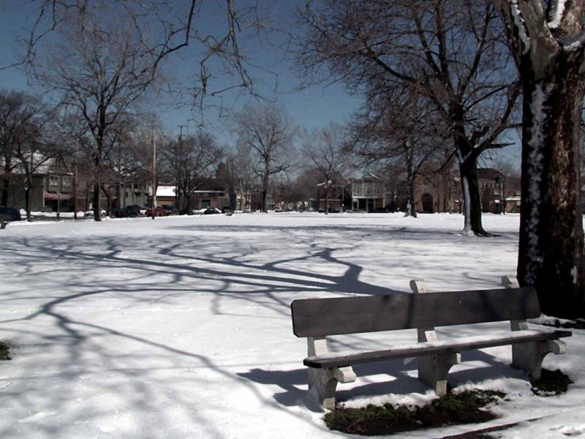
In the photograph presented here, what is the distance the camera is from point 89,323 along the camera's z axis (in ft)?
19.7

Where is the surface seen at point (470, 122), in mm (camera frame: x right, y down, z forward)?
(6960, -3787, 20203)

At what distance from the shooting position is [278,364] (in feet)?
15.4

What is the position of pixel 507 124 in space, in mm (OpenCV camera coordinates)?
(7656, -3378, 18438)

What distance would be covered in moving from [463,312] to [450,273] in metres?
6.20

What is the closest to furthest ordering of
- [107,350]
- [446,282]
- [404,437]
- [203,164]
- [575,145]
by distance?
[404,437] < [107,350] < [575,145] < [446,282] < [203,164]

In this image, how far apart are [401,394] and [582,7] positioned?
5.16m

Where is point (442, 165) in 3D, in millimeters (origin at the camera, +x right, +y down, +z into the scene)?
(7830, -2814, 27062)

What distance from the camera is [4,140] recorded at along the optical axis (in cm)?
4038

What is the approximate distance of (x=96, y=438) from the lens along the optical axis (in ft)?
10.5

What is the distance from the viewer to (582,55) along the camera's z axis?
19.2ft

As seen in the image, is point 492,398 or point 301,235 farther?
point 301,235

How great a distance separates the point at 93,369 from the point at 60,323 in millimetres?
1832

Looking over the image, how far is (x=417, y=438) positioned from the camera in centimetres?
344

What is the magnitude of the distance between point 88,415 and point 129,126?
35.6 meters

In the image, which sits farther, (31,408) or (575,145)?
(575,145)

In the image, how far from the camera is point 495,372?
4.59m

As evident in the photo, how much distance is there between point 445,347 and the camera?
388cm

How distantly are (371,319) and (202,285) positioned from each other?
17.2ft

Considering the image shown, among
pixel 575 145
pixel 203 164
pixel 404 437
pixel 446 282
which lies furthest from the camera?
pixel 203 164

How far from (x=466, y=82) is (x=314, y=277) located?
12879mm

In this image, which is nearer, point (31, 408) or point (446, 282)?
point (31, 408)

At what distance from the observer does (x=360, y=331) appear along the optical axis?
12.7ft
